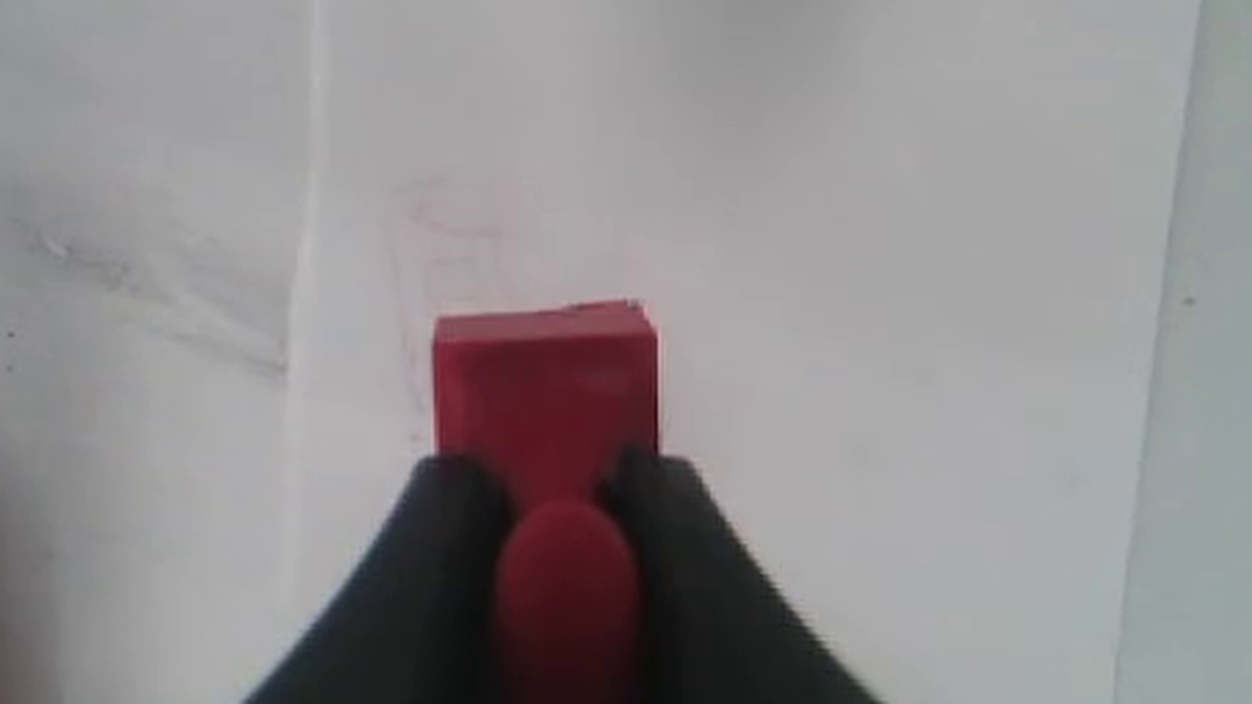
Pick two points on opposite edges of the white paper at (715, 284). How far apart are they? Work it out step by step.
Actual span ~ 10.7 cm
Edge pixels: (304, 232), (1151, 341)
Apparent span = sqrt((1151 - 304)**2 + (341 - 232)**2) = 854 px
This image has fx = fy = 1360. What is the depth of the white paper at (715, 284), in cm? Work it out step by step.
Distance from the camera = focal length * actual span / apparent span = 1360 * 10.7 / 854 = 17.0 cm
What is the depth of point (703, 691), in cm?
8.0
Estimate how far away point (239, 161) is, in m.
0.172
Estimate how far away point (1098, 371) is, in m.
0.172
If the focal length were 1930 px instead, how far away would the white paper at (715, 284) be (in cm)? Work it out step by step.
Distance from the camera = focal length * actual span / apparent span = 1930 * 10.7 / 854 = 24.2 cm
